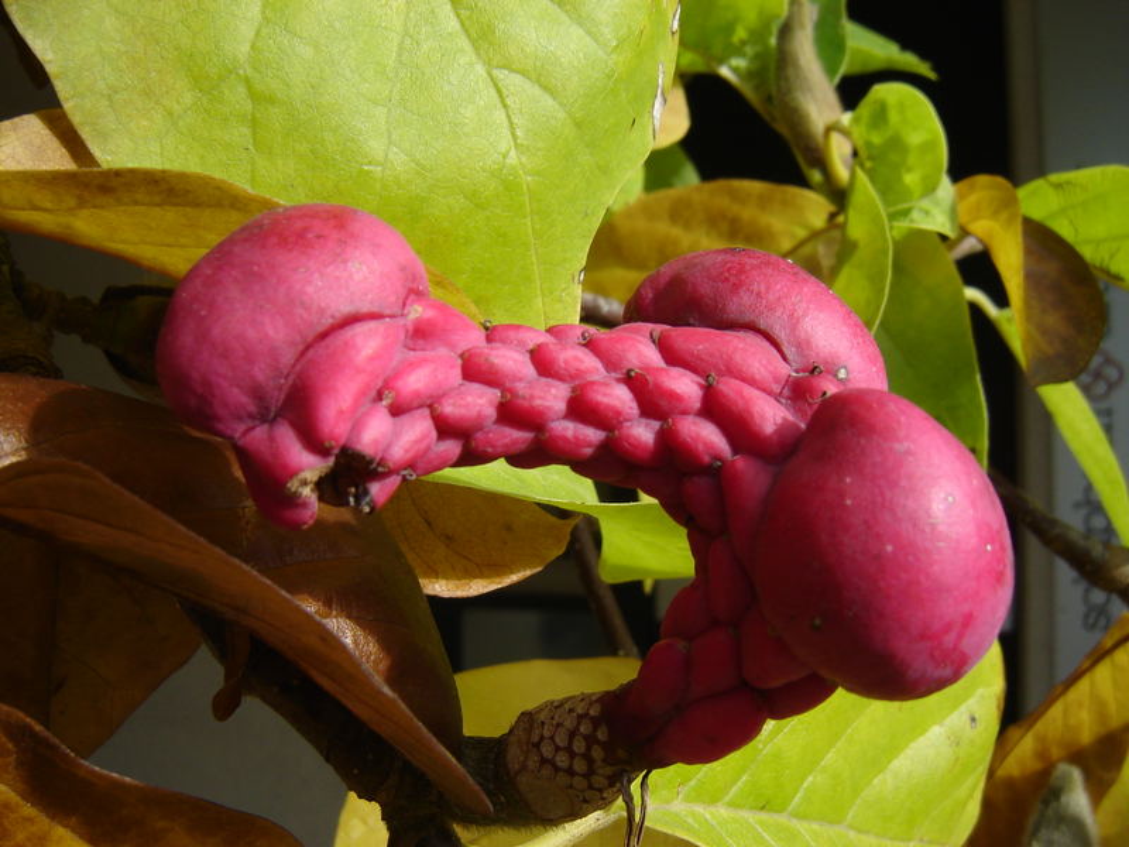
- I'm about to grab the pink seed pod near (882, 549). How wide is it?
- Measured across, the pink seed pod near (882, 549) comes to 1.8 cm.
- 1 cm wide hole, the pink aggregate fruit near (623, 410) pass or not
- no
- Distance of the pink aggregate fruit near (623, 410) relative to the pink seed pod near (882, 549)?
- As the crow flies, the pink seed pod near (882, 549) to the pink aggregate fruit near (623, 410) is 2.2 cm.
